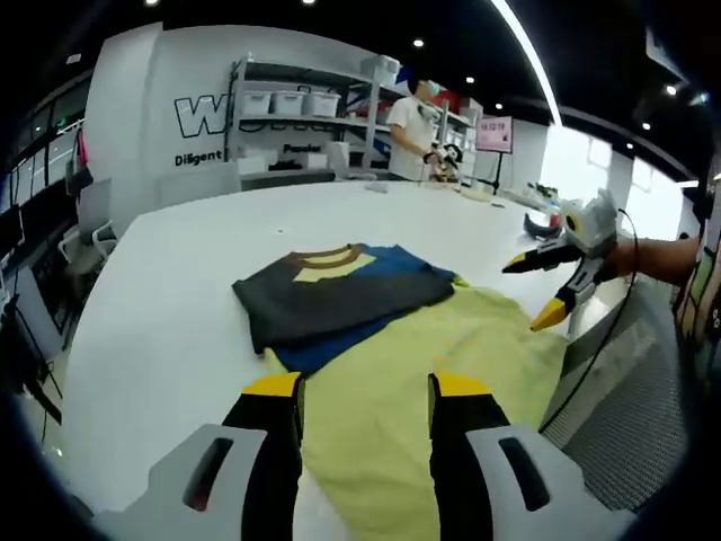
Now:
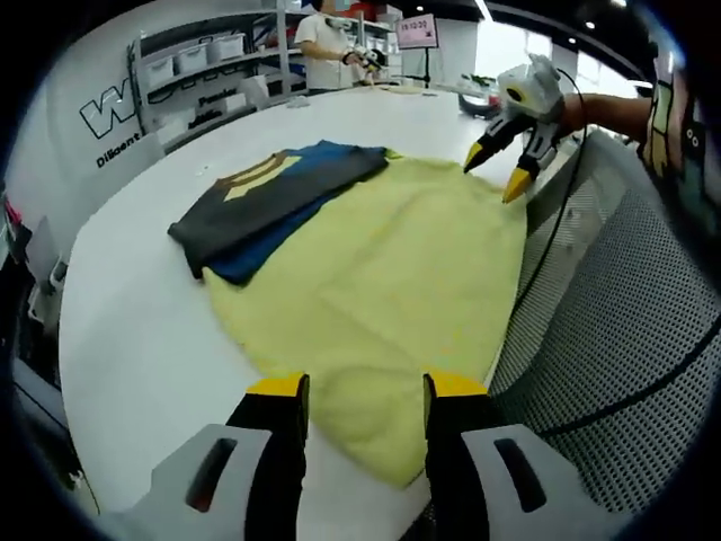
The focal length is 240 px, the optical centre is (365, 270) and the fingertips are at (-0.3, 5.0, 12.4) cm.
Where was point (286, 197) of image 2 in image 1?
[357, 304]
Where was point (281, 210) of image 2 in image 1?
[350, 317]
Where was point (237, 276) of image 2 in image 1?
[299, 370]
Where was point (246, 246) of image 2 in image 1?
[312, 342]
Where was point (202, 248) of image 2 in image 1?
[268, 328]
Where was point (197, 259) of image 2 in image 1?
[262, 339]
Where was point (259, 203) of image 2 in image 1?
[330, 300]
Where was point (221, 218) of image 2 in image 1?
[290, 299]
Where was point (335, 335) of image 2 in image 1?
[377, 450]
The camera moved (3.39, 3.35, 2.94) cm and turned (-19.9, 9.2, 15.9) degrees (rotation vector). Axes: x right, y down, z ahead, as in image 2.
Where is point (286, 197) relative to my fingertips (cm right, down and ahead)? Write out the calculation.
In image 1: (357, 304)
Lens distortion: too large to triangulate
Estimated depth ≈ 27.1 cm
Right of the camera ≈ -9.6 cm
Down from the camera ≈ -8.8 cm
Offset = (right, down, depth) - fingertips = (-9.6, -8.8, 27.1) - (-0.3, 5.0, 12.4) = (-9.3, -13.8, 14.7) cm
Between the fingers? no
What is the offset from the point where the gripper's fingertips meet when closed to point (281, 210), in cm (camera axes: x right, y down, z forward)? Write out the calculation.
In image 1: (350, 317)
Lens distortion: too large to triangulate
Estimated depth ≈ 24.9 cm
Right of the camera ≈ -9.4 cm
Down from the camera ≈ -6.7 cm
Offset = (right, down, depth) - fingertips = (-9.4, -6.7, 24.9) - (-0.3, 5.0, 12.4) = (-9.1, -11.7, 12.5) cm
Between the fingers? no
